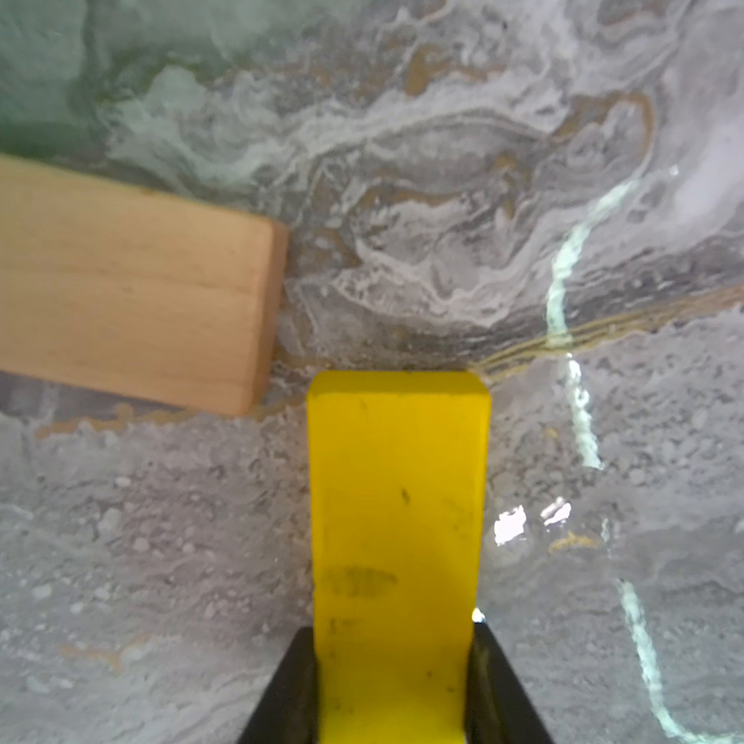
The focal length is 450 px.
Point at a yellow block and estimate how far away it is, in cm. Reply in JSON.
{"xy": [395, 427], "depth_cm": 7.1}
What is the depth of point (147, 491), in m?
0.089
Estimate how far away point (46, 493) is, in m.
0.089
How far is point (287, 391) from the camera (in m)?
0.085
